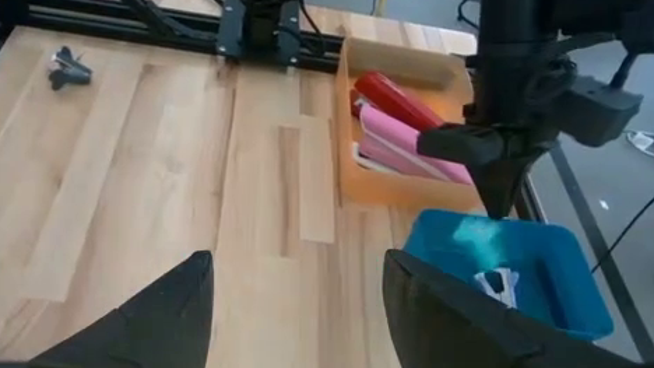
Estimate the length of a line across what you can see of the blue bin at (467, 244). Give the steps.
Actual size ≈ 19.3 cm
Edges: (427, 211), (603, 299)
Apparent size = √((603 - 427)² + (299 - 211)²) = 197 px
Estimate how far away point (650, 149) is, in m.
2.11
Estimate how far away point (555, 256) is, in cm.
51.7
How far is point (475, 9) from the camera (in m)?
2.73
